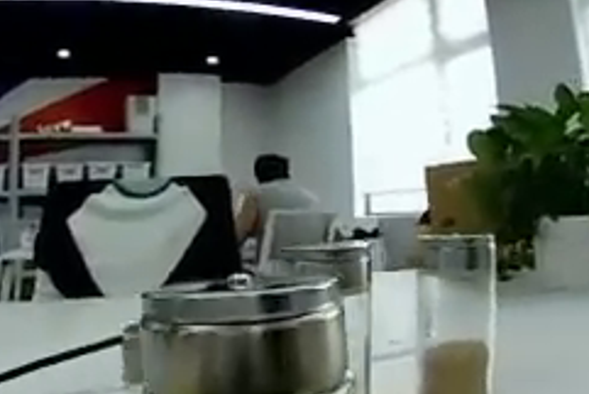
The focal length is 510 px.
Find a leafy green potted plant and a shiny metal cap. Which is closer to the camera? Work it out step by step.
Leafy green potted plant: at (565, 177), depth ≈ 74.0 cm
Shiny metal cap: at (233, 343), depth ≈ 8.7 cm
Compare the depths: 8.7 < 74.0
Answer: shiny metal cap
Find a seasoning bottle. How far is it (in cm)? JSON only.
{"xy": [455, 282], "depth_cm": 30.1}
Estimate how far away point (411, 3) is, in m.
3.467
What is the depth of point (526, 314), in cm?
61.7
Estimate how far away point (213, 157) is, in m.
5.184
